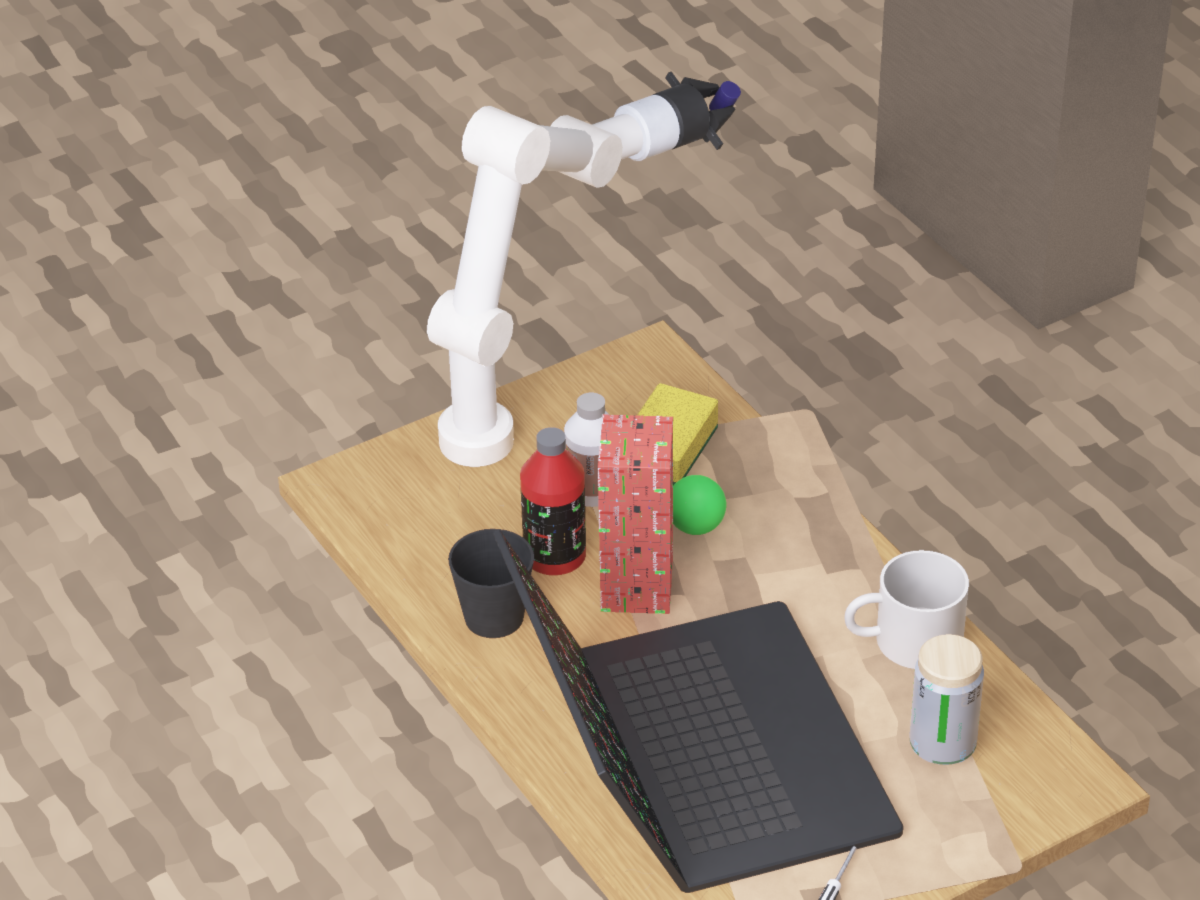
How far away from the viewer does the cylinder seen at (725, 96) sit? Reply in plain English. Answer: 3.5 meters, roughly.
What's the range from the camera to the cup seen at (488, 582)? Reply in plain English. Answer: Close to 3.1 meters.
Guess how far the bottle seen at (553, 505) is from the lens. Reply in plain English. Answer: Roughly 3.1 meters from the viewpoint.
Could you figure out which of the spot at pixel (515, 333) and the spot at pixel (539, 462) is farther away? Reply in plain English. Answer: The spot at pixel (515, 333), it's more distant.
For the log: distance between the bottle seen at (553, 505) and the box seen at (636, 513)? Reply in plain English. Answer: I'd say 0.1 meters.
